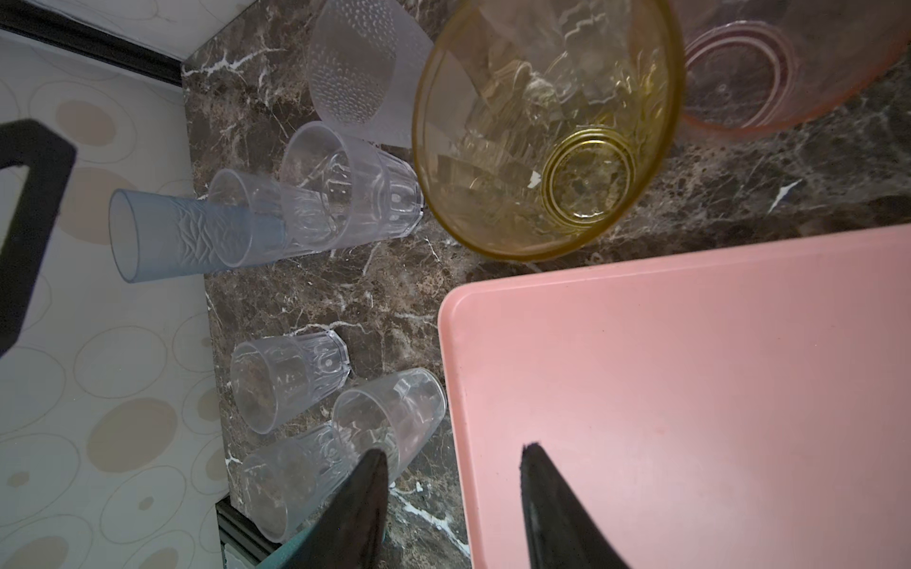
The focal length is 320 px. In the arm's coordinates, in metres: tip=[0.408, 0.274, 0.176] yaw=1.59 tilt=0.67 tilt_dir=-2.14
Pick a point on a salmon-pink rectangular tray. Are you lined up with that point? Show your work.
Salmon-pink rectangular tray: at (703, 380)
Going straight down, the gripper lands at: (573, 334)
Error right in the image ≈ 0.076 m
Error up in the image ≈ -0.016 m
Image right, in the arm's axes = (cos(yaw), sin(yaw)) = (cos(1.59), sin(1.59)) = (-0.019, 1.000)
Image up, in the arm's axes = (-sin(yaw), cos(yaw)) = (-1.000, -0.019)
Move = error right × image right + error up × image up = 0.076 × (-0.019, 1.000) + (-0.016) × (-1.000, -0.019) = (0.015, 0.076) m
Goal = tip + move = (0.408, 0.274) + (0.015, 0.076) = (0.423, 0.350) m
Length of the move = √(0.015² + 0.076²) = 0.077 m
Lined up (within 0.02 m)? 0.077 ≥ 0.02, so no
